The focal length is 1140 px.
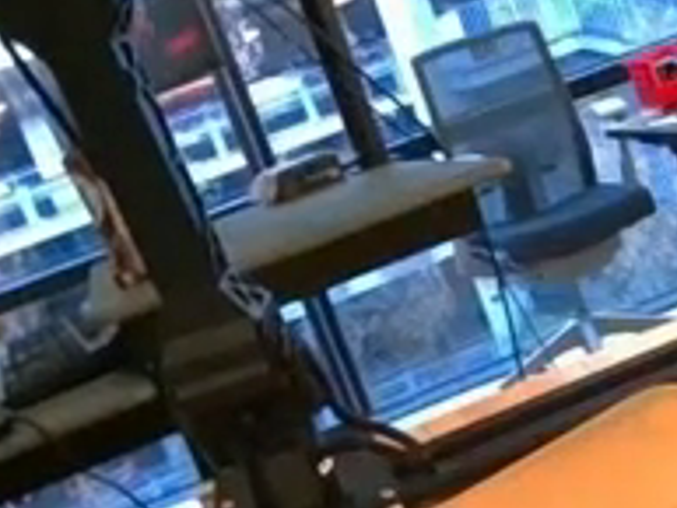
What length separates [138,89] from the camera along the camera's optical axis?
67.1 cm

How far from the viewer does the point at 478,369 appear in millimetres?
3583

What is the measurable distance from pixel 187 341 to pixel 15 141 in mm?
3031

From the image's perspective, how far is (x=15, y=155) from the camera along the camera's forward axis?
359.5 cm

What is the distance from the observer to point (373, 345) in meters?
3.558

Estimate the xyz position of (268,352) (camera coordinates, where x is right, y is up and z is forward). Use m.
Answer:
(-0.041, -0.062, 0.715)

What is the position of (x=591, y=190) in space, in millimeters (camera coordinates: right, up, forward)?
(803, 197, 3559)

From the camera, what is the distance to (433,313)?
355.9 centimetres

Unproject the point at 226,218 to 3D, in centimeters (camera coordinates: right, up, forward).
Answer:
(-14.3, 4.3, 155.9)

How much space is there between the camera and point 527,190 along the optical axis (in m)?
3.622

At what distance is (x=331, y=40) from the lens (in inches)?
64.97

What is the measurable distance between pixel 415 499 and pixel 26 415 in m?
0.579

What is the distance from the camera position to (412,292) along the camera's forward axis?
355.1 cm

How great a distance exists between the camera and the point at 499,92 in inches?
142.98
